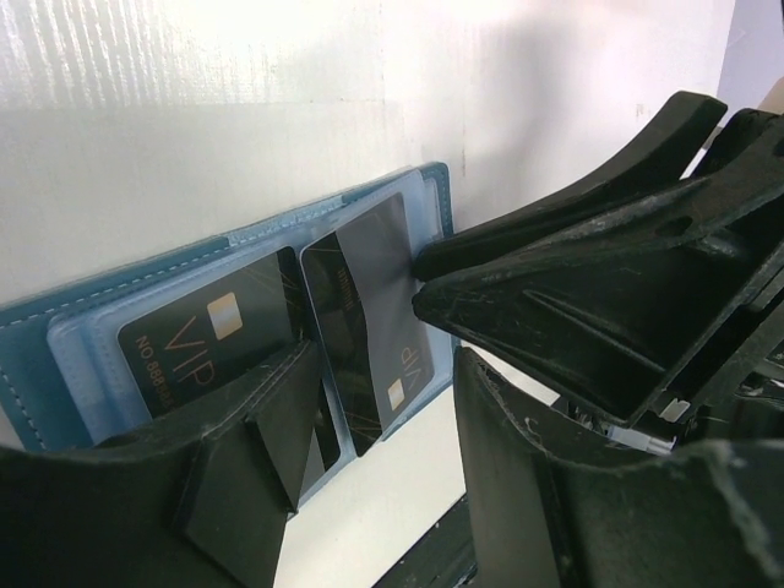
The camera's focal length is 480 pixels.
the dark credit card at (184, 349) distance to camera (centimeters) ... 12.1
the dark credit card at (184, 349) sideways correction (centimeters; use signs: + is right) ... -4.9
